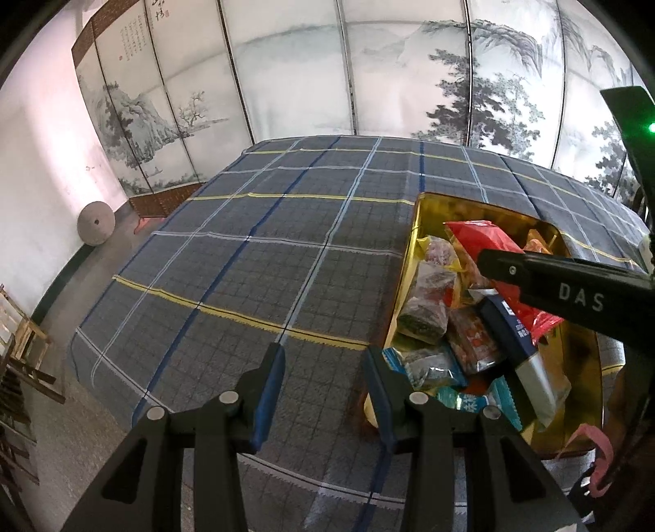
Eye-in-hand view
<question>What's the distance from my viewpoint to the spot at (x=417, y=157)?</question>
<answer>428mm</answer>
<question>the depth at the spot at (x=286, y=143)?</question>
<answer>579mm</answer>
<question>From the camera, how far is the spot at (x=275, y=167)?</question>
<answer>461mm</answer>
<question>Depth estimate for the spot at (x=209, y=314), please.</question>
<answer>232mm</answer>
